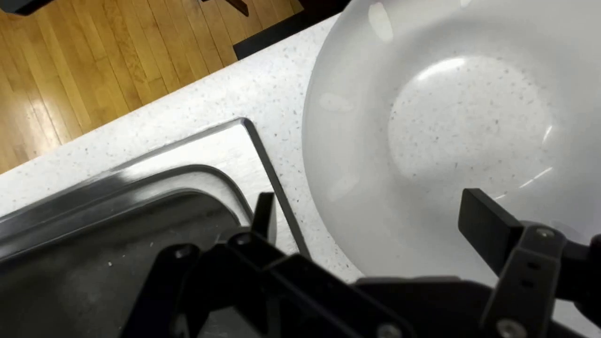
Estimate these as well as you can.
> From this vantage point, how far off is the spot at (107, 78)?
About 130.0 cm.
